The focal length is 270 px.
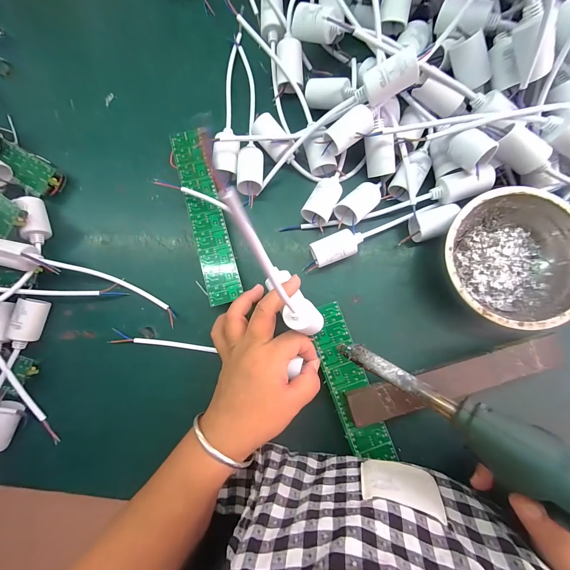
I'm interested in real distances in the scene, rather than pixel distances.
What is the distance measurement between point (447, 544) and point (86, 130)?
52.7cm

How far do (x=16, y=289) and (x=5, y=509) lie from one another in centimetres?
176.1

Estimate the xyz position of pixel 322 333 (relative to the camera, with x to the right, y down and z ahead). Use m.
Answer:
(0.038, 0.049, 0.273)

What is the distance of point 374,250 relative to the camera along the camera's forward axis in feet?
0.961

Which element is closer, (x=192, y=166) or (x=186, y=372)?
(x=192, y=166)

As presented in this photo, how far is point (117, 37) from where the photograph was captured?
354 millimetres

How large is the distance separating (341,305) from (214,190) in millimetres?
189

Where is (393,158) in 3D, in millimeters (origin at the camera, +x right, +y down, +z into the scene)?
(109, -128, 272)

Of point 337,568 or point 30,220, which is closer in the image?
point 337,568

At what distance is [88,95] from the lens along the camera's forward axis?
0.344 meters

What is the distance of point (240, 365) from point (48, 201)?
313 mm

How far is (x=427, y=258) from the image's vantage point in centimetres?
28.4

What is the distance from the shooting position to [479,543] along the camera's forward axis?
0.578 ft

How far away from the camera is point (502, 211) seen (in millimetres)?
271

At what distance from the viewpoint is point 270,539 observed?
175mm

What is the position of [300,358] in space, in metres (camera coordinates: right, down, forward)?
(0.015, 0.070, 0.258)

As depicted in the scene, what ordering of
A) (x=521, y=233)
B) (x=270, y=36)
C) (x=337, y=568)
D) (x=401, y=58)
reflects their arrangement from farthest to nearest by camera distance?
(x=270, y=36) → (x=521, y=233) → (x=401, y=58) → (x=337, y=568)

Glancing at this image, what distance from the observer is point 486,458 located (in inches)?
6.60

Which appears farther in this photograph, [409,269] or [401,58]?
[409,269]

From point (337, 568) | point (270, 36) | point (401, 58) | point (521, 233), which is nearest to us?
point (337, 568)

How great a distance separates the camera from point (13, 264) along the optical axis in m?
0.271

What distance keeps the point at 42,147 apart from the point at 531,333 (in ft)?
1.888

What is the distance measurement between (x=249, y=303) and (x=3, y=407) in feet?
0.956
